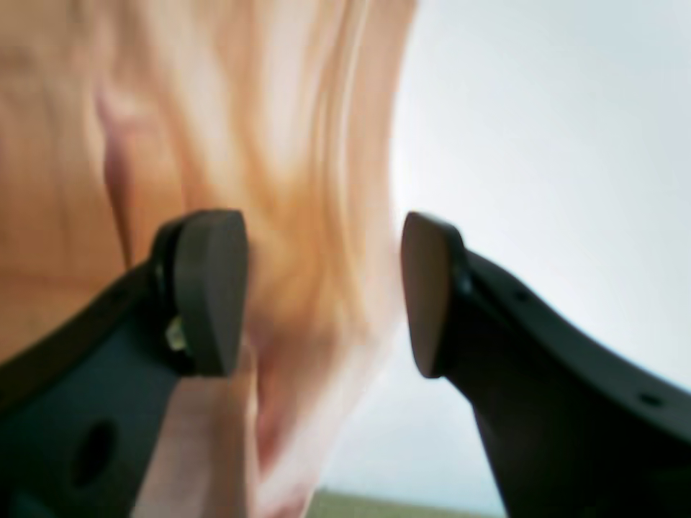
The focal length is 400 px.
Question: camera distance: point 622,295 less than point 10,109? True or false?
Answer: false

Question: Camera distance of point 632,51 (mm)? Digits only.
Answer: 156

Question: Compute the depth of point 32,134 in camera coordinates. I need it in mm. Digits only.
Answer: 124

